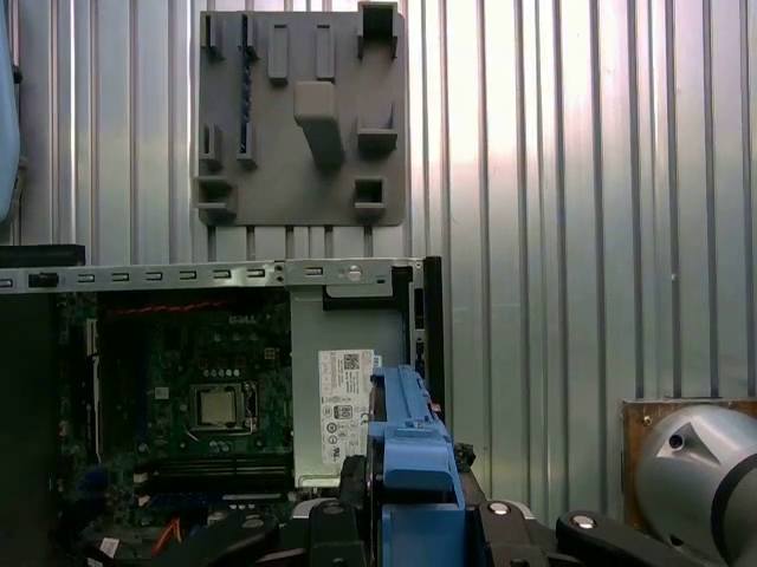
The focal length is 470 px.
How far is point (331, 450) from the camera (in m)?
0.32
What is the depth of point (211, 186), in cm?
43.8
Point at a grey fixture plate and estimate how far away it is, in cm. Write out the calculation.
Location: (269, 182)
Edges: (199, 113), (405, 113)
Size in the image = 405 - 199 = 206 px
Physical size ≈ 20.6 cm
Depth = focal length * physical size / size in the image = 470 * 20.6 / 206 = 47.0 cm
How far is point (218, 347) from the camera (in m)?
0.45
